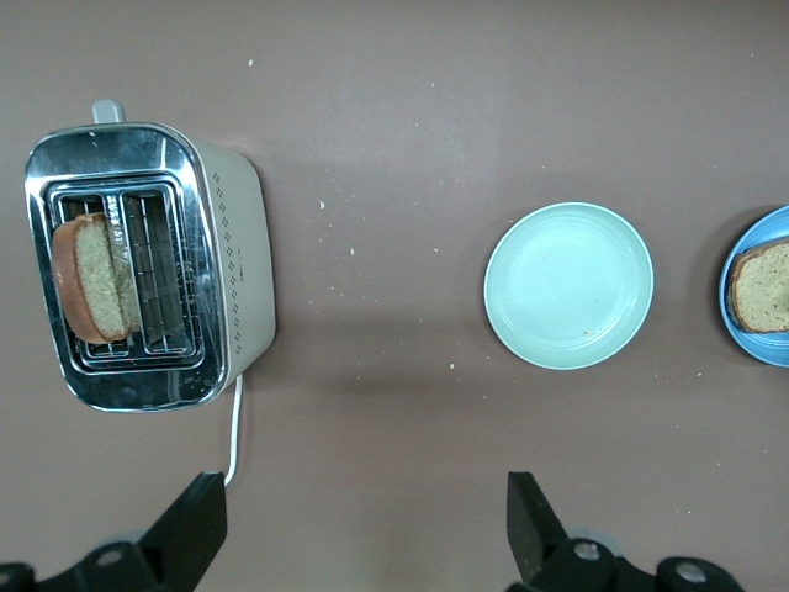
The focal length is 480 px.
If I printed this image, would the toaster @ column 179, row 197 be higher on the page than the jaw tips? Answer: Yes.
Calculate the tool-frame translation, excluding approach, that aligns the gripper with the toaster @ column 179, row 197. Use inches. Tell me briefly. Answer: Go 6.7 in to the left and 5.0 in up.
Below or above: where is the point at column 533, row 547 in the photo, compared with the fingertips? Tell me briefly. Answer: The point at column 533, row 547 appears below the fingertips in the photo.
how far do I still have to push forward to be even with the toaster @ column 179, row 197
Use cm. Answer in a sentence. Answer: Measured along the approach axis, the fingertips are short of the toaster @ column 179, row 197 by 23.9 cm.
